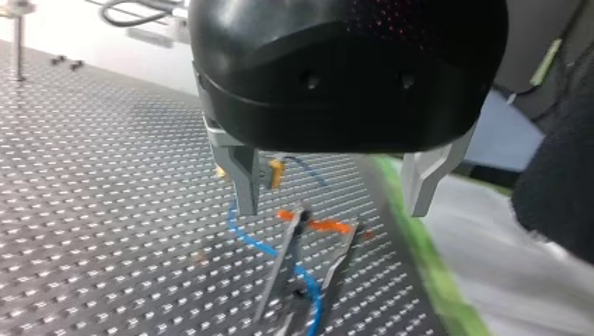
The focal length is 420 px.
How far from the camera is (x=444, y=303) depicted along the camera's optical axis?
43.7 centimetres

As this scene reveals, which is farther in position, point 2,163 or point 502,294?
point 502,294

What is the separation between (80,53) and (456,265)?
3.296 feet

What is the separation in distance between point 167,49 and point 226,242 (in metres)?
0.84

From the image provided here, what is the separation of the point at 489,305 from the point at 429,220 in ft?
0.57

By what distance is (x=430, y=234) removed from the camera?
577 mm

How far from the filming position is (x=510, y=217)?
81.4 centimetres

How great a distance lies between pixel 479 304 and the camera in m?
0.46

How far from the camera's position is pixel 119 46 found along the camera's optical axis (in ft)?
3.52

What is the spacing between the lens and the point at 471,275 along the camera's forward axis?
1.694 ft

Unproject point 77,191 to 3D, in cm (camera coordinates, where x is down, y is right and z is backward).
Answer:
(1.0, -21.6, -41.3)

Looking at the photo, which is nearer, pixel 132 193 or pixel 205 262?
pixel 205 262

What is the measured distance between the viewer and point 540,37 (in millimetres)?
1157

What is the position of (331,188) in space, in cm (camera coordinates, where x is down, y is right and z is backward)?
(1.0, 4.2, -60.5)

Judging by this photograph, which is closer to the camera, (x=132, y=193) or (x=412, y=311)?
(x=412, y=311)

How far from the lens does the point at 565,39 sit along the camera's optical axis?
1114 millimetres

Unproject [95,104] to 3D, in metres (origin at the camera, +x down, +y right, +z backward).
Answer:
(-0.109, -0.292, -0.607)

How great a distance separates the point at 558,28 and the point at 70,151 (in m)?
1.19

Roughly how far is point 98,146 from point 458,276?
44.9 centimetres

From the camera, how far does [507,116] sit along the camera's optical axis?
3.845 ft

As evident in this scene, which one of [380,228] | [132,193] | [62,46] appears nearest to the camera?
[132,193]

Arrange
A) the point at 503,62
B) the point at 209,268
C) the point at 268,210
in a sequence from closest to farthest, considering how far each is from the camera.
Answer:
1. the point at 209,268
2. the point at 268,210
3. the point at 503,62

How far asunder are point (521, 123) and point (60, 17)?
1.20 meters
